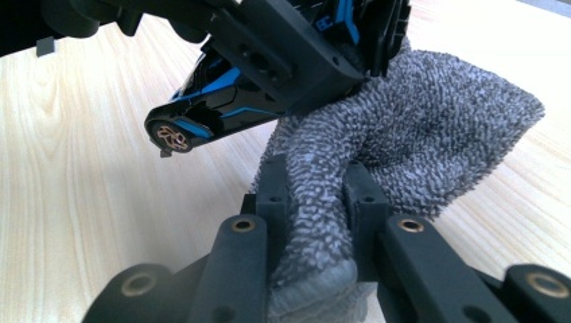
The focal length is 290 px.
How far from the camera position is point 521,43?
0.971 ft

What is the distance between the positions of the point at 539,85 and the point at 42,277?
411 mm

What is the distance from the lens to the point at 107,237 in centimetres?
20.0

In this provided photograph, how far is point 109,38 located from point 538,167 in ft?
1.578

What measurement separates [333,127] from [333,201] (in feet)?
0.078

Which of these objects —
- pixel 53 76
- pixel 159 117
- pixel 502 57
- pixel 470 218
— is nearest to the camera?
pixel 159 117

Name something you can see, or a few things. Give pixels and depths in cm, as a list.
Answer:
- toy (222, 115): 12.6 cm

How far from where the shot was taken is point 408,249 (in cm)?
6.0

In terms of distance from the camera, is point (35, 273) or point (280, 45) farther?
point (35, 273)

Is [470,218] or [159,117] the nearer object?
[159,117]

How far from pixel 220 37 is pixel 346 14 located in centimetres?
3.6

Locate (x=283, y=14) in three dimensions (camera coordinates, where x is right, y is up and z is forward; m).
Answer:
(0.000, 0.038, 0.075)

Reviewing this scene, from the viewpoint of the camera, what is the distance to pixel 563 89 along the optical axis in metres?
0.250

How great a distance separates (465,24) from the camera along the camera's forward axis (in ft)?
1.076

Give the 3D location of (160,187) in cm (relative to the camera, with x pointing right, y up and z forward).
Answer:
(-9.5, -2.0, 22.3)

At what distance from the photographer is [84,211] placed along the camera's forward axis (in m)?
0.215

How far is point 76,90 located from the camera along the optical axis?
0.317 meters

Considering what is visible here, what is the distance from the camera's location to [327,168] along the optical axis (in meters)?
0.085
